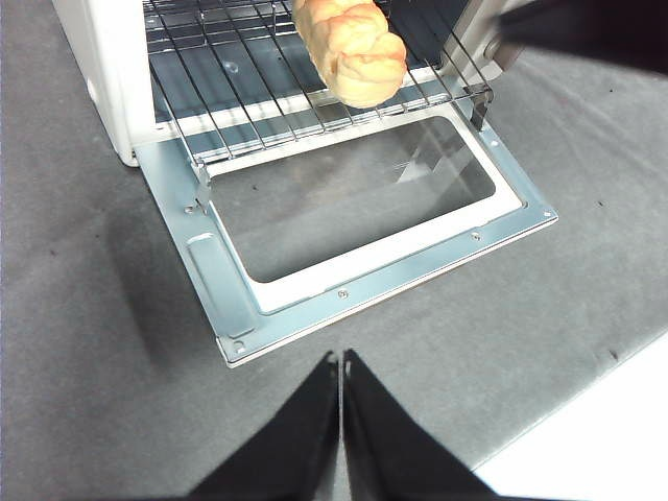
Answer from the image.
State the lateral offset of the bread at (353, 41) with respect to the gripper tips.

0.6 centimetres to the right.

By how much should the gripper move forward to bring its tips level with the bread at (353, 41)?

22.7 centimetres.

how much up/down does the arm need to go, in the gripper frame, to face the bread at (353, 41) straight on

9.0 centimetres up.

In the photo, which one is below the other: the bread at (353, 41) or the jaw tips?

The jaw tips.

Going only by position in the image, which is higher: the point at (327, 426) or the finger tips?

The finger tips.

